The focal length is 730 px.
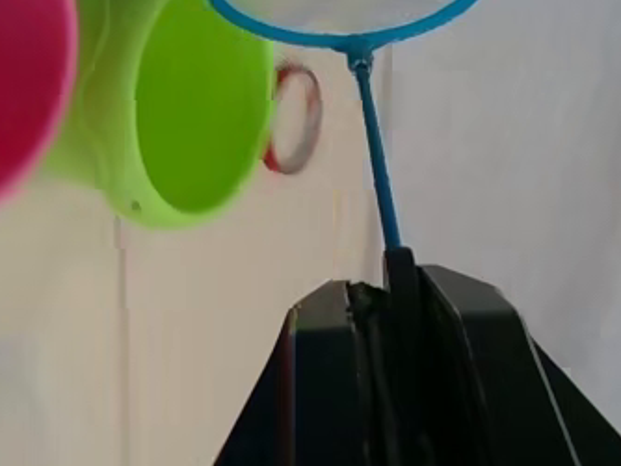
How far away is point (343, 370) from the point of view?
0.068 metres

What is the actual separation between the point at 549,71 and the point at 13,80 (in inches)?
21.24

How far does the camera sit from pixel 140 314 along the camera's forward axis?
1.314 feet

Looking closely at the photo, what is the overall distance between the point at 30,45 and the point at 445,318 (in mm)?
185

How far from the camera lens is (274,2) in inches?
7.21

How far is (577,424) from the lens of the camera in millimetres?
64

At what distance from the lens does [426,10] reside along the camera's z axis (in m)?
0.177

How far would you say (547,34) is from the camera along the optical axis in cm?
63.6

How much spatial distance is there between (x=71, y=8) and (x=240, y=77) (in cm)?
11.0

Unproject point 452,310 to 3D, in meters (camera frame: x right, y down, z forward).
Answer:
(0.015, 0.008, 0.074)

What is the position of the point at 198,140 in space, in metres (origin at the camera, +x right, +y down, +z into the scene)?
(-0.049, -0.040, 0.322)

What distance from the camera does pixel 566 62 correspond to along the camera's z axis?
2.137 feet

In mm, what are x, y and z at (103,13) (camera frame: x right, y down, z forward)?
(-73, -77, 262)

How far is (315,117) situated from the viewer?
0.503 metres

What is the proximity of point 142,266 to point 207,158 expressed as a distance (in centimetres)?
9.4

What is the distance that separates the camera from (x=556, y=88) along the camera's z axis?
66.3 centimetres

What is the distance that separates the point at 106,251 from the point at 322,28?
209 mm
